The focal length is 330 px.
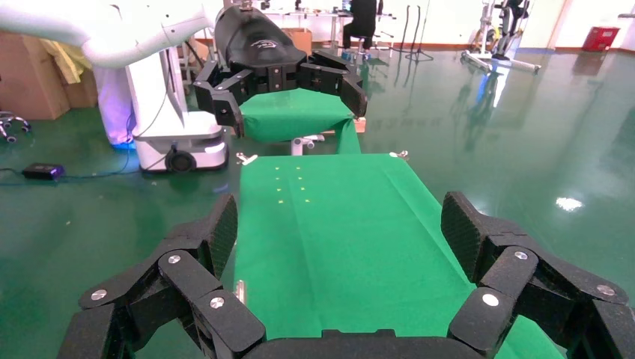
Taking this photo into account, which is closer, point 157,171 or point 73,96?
point 157,171

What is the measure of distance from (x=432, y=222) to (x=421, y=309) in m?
0.280

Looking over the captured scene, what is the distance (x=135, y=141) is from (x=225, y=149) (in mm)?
518

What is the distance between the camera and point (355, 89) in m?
0.302

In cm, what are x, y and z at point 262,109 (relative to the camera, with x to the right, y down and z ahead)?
(-26.9, -34.7, 153.8)

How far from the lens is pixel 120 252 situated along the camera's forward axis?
1504 millimetres

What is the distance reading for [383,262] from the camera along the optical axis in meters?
0.741

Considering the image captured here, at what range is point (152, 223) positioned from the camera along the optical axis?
1.670 m

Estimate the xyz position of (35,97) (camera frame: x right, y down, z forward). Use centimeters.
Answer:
(-230.0, -69.4, 261.8)

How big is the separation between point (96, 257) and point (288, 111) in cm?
109.8

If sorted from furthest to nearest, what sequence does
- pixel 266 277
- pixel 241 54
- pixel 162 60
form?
1. pixel 162 60
2. pixel 266 277
3. pixel 241 54

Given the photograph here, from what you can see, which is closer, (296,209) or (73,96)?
(296,209)

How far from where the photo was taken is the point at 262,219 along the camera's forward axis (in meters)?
0.865

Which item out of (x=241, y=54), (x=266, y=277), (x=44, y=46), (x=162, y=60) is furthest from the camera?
(x=44, y=46)

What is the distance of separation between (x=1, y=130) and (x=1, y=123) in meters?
0.098

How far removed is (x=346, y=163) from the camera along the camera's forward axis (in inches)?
43.65

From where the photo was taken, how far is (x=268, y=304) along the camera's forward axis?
0.645 metres

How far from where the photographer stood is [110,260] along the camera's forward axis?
145.8 centimetres

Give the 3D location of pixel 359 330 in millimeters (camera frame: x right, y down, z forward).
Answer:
(74, 273, 600)

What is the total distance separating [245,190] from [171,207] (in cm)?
100.0

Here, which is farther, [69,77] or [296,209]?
[69,77]

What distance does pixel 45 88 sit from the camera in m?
2.625

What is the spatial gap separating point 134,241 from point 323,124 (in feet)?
3.510
